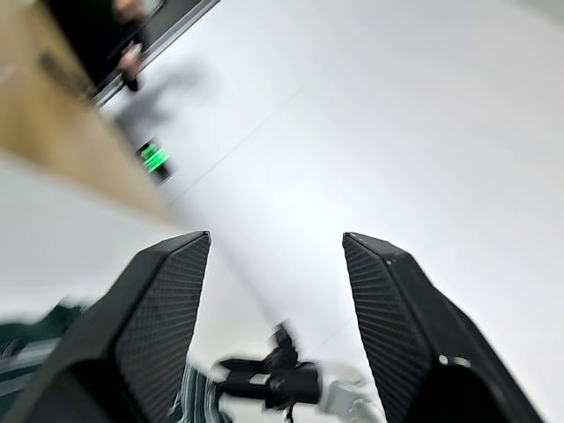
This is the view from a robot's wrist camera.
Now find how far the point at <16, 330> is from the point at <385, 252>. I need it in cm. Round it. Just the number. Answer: 27
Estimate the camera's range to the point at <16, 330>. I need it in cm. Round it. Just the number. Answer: 19
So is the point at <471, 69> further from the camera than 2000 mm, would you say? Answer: no
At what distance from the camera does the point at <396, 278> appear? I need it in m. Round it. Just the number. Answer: 0.06
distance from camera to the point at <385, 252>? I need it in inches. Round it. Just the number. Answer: 3
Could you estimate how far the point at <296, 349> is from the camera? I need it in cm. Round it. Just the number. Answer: 39
